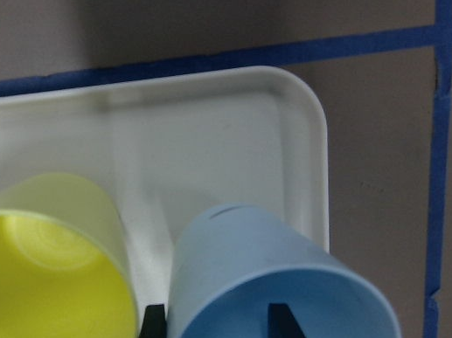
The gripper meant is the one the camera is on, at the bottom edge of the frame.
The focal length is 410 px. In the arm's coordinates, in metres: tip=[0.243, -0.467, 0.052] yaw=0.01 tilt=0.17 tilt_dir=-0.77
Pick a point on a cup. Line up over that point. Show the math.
Cup: at (239, 263)
Where the gripper would land: (194, 262)
Gap right in the image ≈ 0.005 m
Gap up in the image ≈ 0.033 m
Image right, in the arm's axes = (cos(yaw), sin(yaw)) = (cos(0.01), sin(0.01)) = (1.000, 0.010)
Image up, in the arm's axes = (-sin(yaw), cos(yaw)) = (-0.010, 1.000)
Move = gap right * image right + gap up * image up = 0.005 * (1.000, 0.010) + 0.033 * (-0.010, 1.000) = (0.005, 0.033) m
Goal = tip + move = (0.243, -0.467) + (0.005, 0.033) = (0.248, -0.434) m
Distance to move = sqrt(0.005^2 + 0.033^2) = 0.033 m
Lined up to begin with (within 0.02 m)? 0.033 >= 0.02, so no
